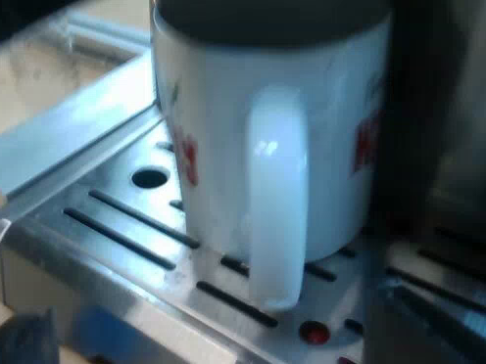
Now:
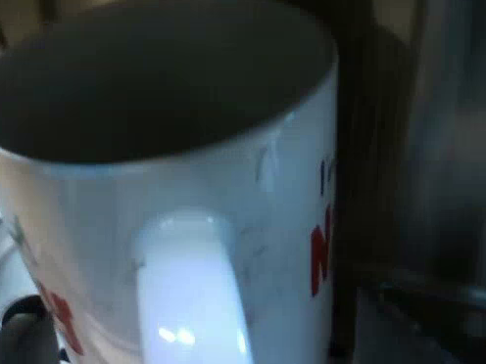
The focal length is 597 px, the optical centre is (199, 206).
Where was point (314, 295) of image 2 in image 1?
[355, 172]
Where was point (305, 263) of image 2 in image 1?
[350, 146]
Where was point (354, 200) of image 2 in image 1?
[399, 123]
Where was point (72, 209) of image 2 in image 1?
[214, 79]
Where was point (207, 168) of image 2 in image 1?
[297, 63]
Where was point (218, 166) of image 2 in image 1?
[304, 63]
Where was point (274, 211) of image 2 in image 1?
[334, 102]
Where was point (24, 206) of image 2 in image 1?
[183, 77]
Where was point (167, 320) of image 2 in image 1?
[261, 137]
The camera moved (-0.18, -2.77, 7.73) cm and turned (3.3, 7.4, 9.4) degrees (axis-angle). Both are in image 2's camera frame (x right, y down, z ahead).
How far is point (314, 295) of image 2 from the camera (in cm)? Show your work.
Same point in image 1: (355, 172)
Lens distortion: small
Without the rotation = (355, 172) rotated by (-3.3, -7.4, -9.4) degrees = (270, 189)
Parallax in y = 189 - 295 = -106 px
Pixels from centre = 189 - 206 = -17 px
Depth = (focal length × move down - pixels from centre × move ahead) / parallax = (597 × (-2.77) - (-17) × 7.73) / (-106) = (-1653.69 - (-131.41)) / (-106) = -1522.28 / (-106) = 14.4 cm
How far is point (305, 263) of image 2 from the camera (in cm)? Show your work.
Same point in image 1: (350, 146)
Lens distortion: small
Without the rotation = (350, 146) rotated by (-3.3, -7.4, -9.4) degrees = (261, 164)
Parallax in y = 164 - 263 = -99 px
Pixels from centre = 164 - 206 = -42 px
Depth = (focal length × move down - pixels from centre × move ahead) / parallax = (597 × (-2.77) - (-42) × 7.73) / (-99) = (-1653.69 - (-324.66)) / (-99) = -1329.03 / (-99) = 13.4 cm
